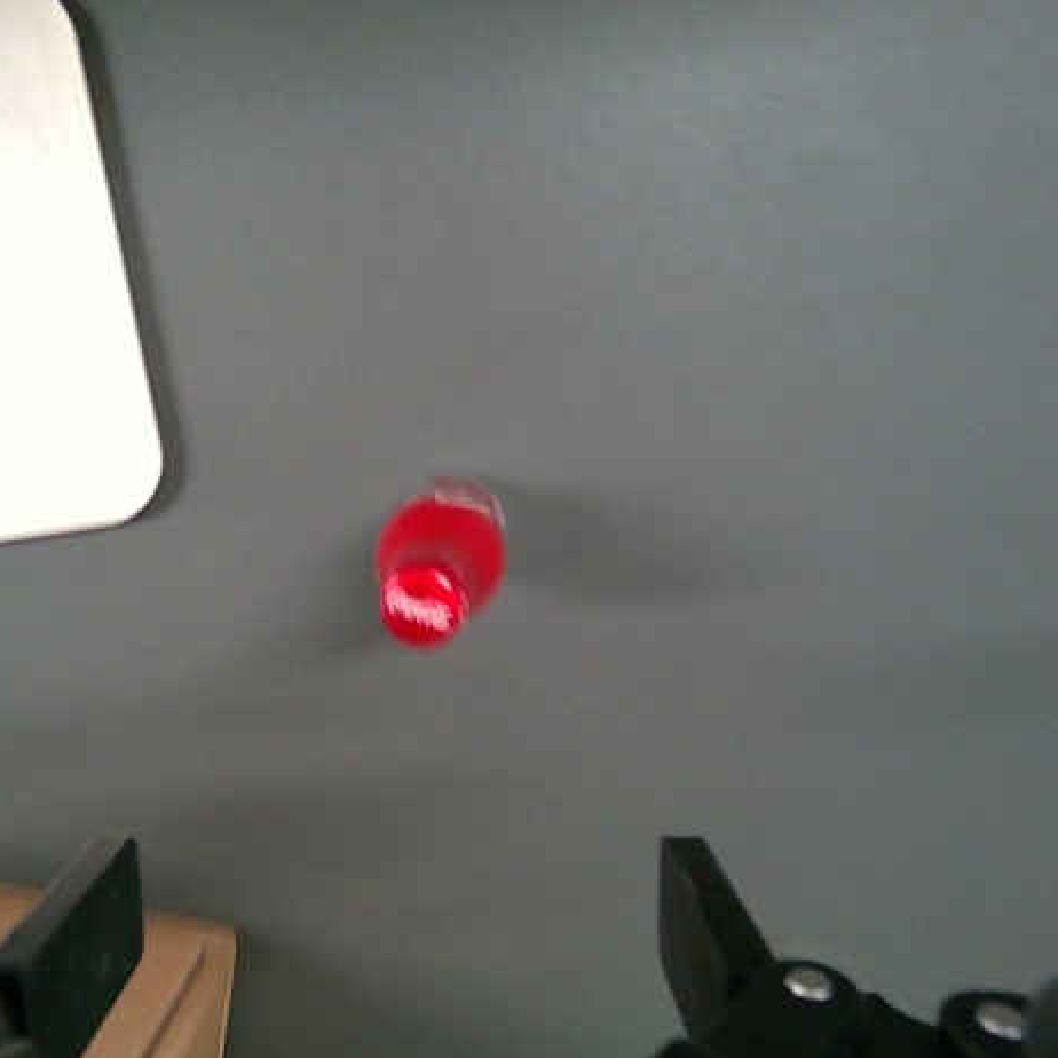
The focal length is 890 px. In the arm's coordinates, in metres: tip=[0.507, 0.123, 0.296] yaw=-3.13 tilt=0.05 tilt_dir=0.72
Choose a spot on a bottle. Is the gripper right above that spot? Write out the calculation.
Bottle: at (417, 559)
Spot straight below the gripper: (434, 643)
Error right in the picture: about -0.006 m
Error up in the picture: about 0.027 m
Picture right, in the arm's axes = (cos(yaw), sin(yaw)) = (cos(-3.13), sin(-3.13)) = (-1.000, -0.012)
Picture up, in the arm's axes = (-sin(yaw), cos(yaw)) = (0.012, -1.000)
Move = error right * picture right + error up * picture up = -0.006 * (-1.000, -0.012) + 0.027 * (0.012, -1.000) = (0.006, -0.027) m
Goal = tip + move = (0.507, 0.123) + (0.006, -0.027) = (0.513, 0.096) m
Distance to move = sqrt(0.006^2 + (-0.027)^2) = 0.028 m
Lined up (within 0.02 m)? 0.028 >= 0.02, so no
